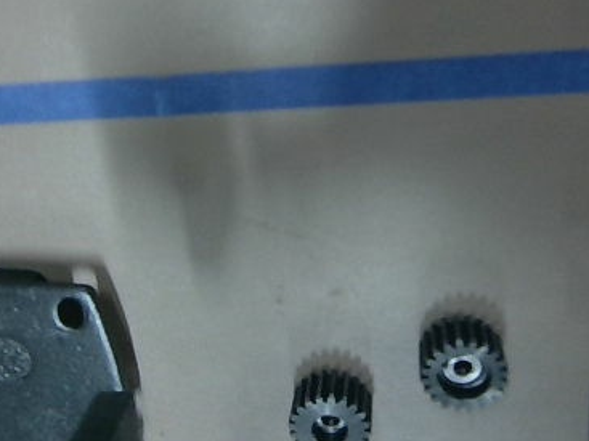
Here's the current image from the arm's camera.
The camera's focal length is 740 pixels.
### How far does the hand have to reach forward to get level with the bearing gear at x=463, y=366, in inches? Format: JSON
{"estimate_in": 1.7}

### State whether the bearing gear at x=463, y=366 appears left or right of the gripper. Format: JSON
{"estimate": "right"}

